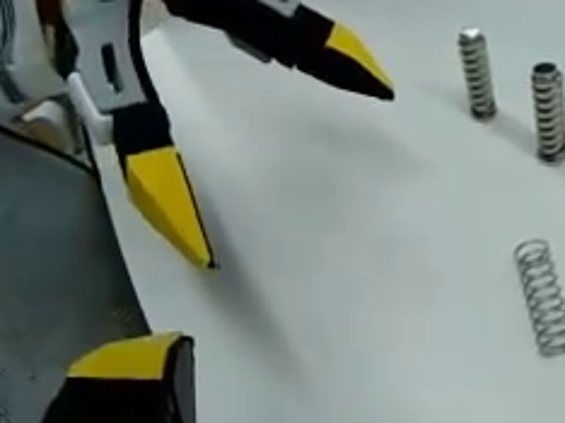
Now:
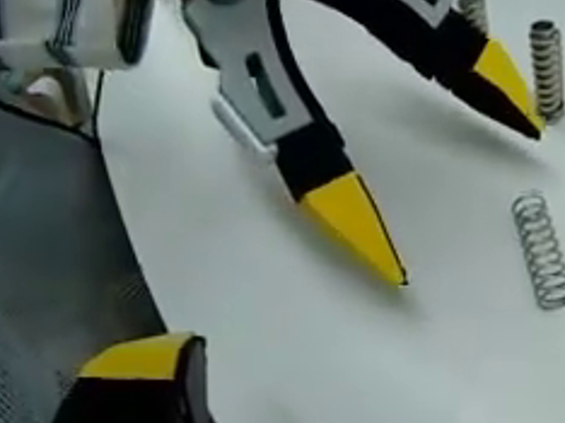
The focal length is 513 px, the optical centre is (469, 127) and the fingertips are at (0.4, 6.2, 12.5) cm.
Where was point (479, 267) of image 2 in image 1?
[480, 312]
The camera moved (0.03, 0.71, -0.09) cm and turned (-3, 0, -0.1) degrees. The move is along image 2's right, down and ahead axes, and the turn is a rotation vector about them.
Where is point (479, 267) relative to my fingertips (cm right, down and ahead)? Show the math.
Match in image 1: (480, 312)
Lens distortion: too large to triangulate
Estimated depth ≈ 22.1 cm
Right of the camera ≈ 0.4 cm
Down from the camera ≈ 6.2 cm
Offset = (right, down, depth) - fingertips = (0.4, 6.2, 22.1) - (0.4, 6.2, 12.5) = (0.0, 0.0, 9.6) cm
Between the fingers? no
